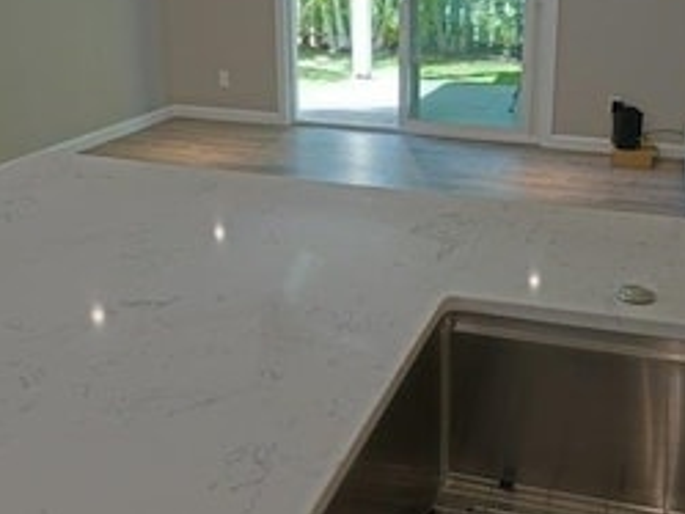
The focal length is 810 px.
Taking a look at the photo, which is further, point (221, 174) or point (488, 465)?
point (221, 174)

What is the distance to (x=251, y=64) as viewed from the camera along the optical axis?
18.9ft

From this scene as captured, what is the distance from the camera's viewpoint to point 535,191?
14.4 ft

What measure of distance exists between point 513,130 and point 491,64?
47 centimetres

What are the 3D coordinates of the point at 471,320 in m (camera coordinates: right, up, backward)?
(0.17, -0.08, -1.06)

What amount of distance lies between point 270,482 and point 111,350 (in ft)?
1.08

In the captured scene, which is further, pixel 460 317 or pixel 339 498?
pixel 460 317

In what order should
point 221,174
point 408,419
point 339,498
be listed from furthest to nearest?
1. point 221,174
2. point 408,419
3. point 339,498

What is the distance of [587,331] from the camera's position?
1.02 m

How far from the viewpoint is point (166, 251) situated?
1.26 m

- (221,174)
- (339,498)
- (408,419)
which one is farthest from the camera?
(221,174)

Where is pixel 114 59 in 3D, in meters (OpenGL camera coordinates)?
(-1.50, 1.34, -5.47)

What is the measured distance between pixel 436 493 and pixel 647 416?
0.28m

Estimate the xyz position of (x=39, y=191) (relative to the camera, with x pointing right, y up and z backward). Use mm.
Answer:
(-542, 129, -1548)

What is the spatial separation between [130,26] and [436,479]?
16.7 feet

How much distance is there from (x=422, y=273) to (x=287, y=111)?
481cm

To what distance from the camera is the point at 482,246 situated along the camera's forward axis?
48.1 inches

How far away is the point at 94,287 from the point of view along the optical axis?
1.15m

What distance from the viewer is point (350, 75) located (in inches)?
237

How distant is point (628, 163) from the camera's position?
4.75 meters

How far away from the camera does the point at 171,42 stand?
5.95 meters

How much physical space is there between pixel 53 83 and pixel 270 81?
4.72ft

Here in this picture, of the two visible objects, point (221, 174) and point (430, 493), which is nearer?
point (430, 493)
